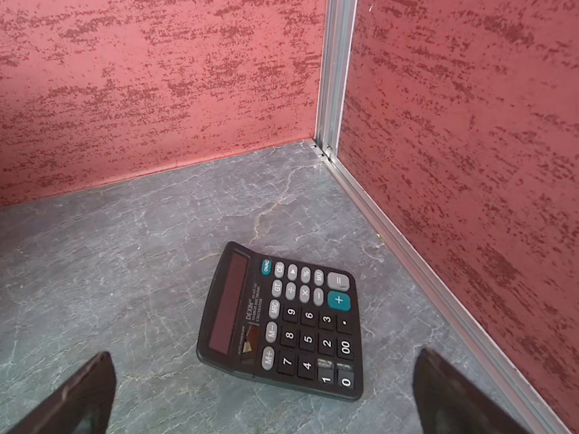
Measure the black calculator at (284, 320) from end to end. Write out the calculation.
Actual size: about 14.6 cm
Edges: (205, 301), (360, 340)
Size in pixels = sqrt((360 - 205)^2 + (340 - 301)^2) = 160 px
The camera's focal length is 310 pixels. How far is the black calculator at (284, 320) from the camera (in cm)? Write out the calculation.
Distance from the camera = focal length * actual size / size in pixels = 310 * 14.6 / 160 = 28.3 cm
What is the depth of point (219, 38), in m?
0.433
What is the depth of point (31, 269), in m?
0.368
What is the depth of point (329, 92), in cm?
50.8
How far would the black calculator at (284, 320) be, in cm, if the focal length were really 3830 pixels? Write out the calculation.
Distance from the camera = focal length * actual size / size in pixels = 3830 * 14.6 / 160 = 349.5 cm
